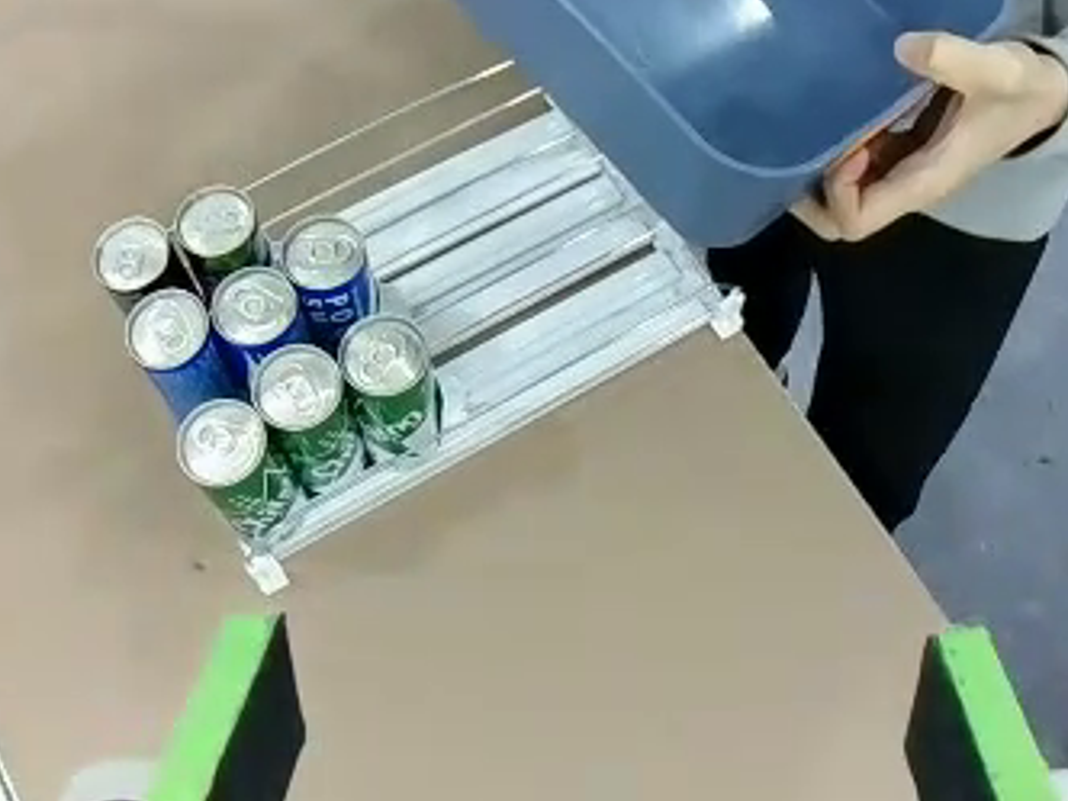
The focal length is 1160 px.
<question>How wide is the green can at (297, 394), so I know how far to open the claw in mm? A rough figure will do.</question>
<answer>47</answer>
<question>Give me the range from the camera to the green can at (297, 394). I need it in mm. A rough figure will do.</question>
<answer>637</answer>
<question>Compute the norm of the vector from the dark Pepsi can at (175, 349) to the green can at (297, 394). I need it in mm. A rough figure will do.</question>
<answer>80</answer>
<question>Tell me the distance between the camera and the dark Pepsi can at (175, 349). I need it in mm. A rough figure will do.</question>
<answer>644</answer>
